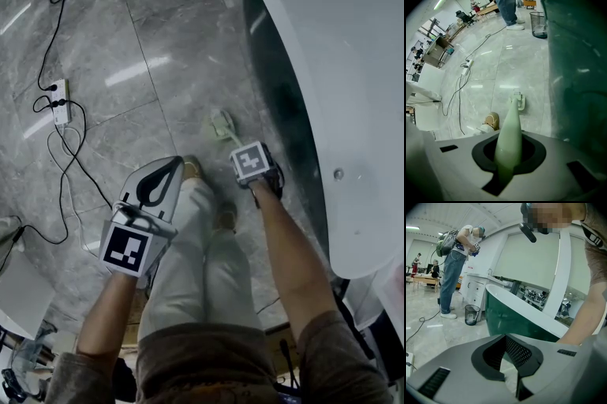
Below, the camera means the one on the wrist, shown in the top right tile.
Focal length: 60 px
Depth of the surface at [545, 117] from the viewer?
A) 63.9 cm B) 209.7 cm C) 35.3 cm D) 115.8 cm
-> C)
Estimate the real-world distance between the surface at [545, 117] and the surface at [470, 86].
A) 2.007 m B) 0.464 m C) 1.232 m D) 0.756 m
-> D)
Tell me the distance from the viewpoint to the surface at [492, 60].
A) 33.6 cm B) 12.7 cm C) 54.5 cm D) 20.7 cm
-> C)
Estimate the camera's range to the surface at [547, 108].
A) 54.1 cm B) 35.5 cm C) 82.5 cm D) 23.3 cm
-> B)
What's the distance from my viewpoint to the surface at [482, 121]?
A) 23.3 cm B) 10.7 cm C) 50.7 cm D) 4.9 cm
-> C)
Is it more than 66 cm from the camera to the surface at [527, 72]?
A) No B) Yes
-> A)
